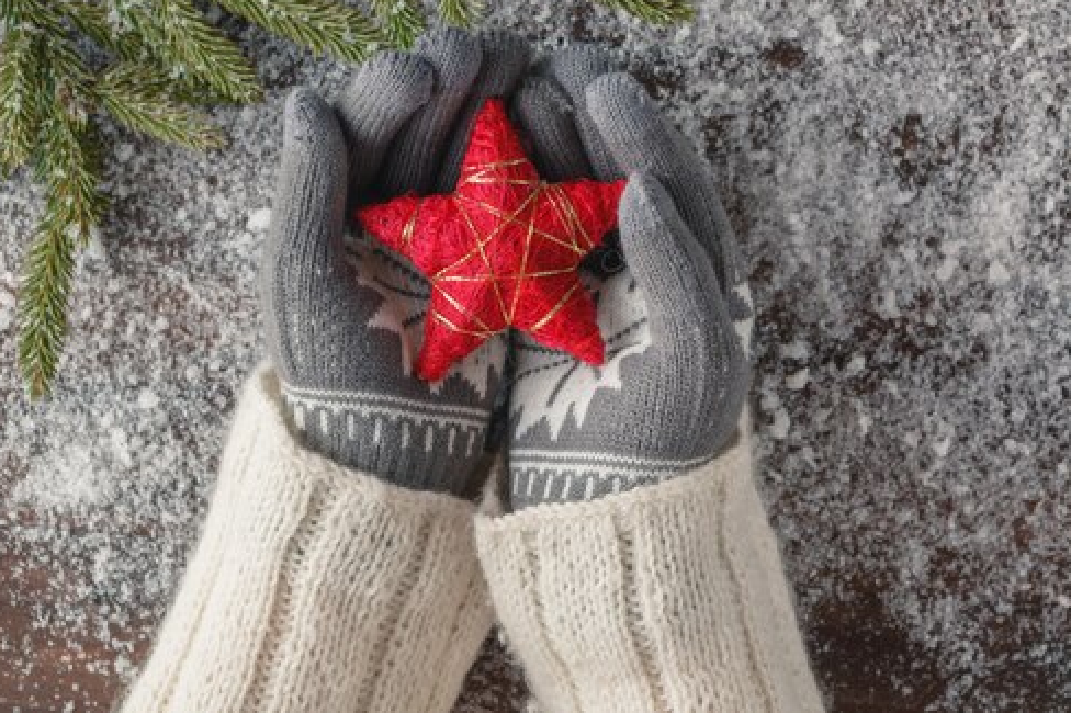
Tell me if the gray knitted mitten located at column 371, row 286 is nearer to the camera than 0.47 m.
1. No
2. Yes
1.

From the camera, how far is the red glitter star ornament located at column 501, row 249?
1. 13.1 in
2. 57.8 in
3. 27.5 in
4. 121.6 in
3.

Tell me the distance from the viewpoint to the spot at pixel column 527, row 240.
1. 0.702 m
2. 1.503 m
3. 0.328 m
1.

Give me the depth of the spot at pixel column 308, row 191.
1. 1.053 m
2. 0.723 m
2.

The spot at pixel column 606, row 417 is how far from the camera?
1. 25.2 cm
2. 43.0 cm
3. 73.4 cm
3.

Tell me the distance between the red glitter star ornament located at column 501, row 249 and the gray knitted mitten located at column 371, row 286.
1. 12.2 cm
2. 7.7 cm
2.

